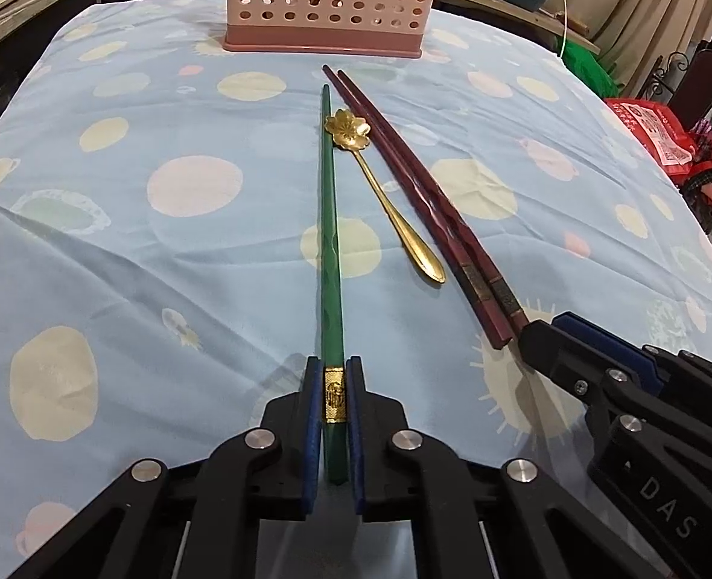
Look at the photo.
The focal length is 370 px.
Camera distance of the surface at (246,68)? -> About 0.237 m.
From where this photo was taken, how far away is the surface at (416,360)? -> About 0.137 m.
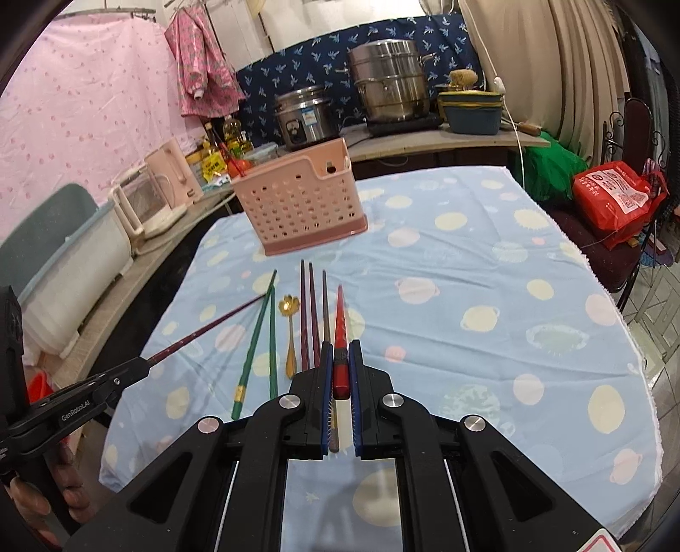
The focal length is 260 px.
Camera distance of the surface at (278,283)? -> About 0.377 m.
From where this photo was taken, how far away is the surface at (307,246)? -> About 0.428 m.
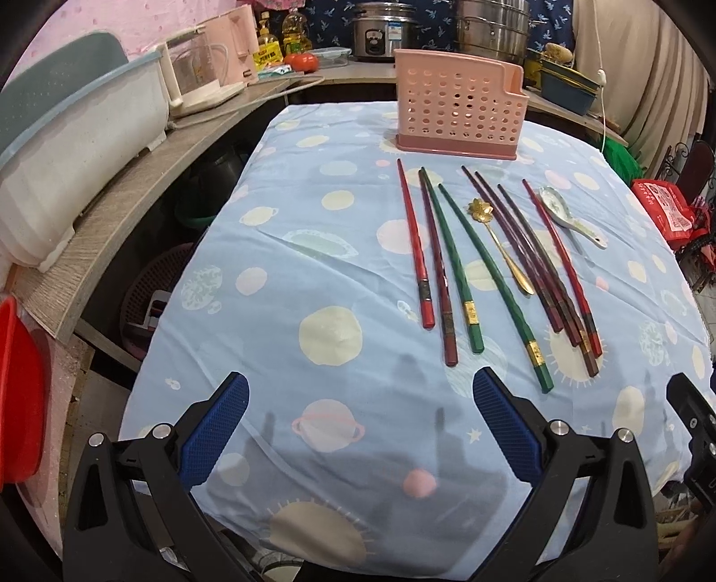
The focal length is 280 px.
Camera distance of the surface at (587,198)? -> About 0.277 m.
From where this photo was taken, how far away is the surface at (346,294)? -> About 0.211 m.
